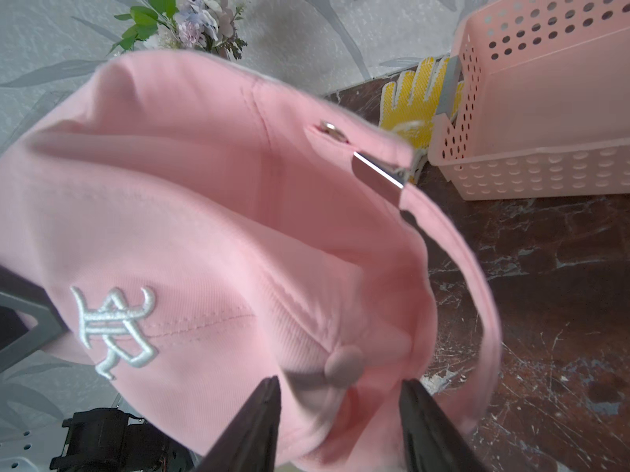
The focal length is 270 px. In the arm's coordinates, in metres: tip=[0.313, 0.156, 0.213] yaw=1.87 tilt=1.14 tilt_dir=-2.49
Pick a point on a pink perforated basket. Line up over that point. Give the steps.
Pink perforated basket: pixel (592, 107)
Spot straight below the gripper: (478, 406)
Gap right in the picture ≈ 0.174 m
Gap up in the picture ≈ 0.248 m
Picture right, in the arm's axes = (cos(yaw), sin(yaw)) = (cos(1.87), sin(1.87)) = (-0.295, 0.956)
Picture up, in the arm's axes = (-sin(yaw), cos(yaw)) = (-0.956, -0.295)
Move = gap right × picture right + gap up × picture up = 0.174 × (-0.295, 0.956) + 0.248 × (-0.956, -0.295) = (-0.288, 0.093) m
Goal = tip + move = (0.313, 0.156) + (-0.288, 0.093) = (0.025, 0.249) m
Length of the move = √((-0.288)² + 0.093²) = 0.303 m
Lined up before the move (within 0.02 m)? 0.303 ≥ 0.02, so no
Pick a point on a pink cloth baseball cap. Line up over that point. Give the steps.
Pink cloth baseball cap: pixel (206, 228)
Spot straight below the gripper: (478, 406)
Gap right in the picture ≈ -0.032 m
Gap up in the picture ≈ 0.052 m
Picture right, in the arm's axes = (cos(yaw), sin(yaw)) = (cos(1.87), sin(1.87)) = (-0.295, 0.956)
Picture up, in the arm's axes = (-sin(yaw), cos(yaw)) = (-0.956, -0.295)
Move = gap right × picture right + gap up × picture up = -0.032 × (-0.295, 0.956) + 0.052 × (-0.956, -0.295) = (-0.040, -0.046) m
Goal = tip + move = (0.313, 0.156) + (-0.040, -0.046) = (0.273, 0.110) m
Length of the move = √((-0.040)² + (-0.046)²) = 0.061 m
Lined up before the move (within 0.02 m)? 0.061 ≥ 0.02, so no
